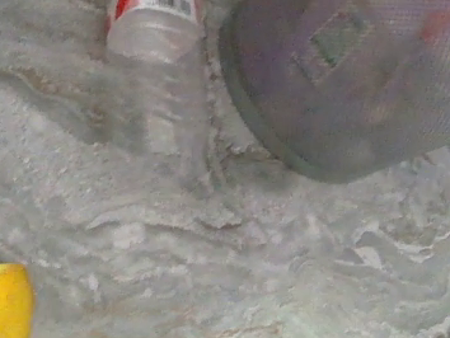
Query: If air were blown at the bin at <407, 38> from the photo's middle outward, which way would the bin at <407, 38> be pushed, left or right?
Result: Right
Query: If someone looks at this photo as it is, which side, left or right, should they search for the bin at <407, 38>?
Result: Right
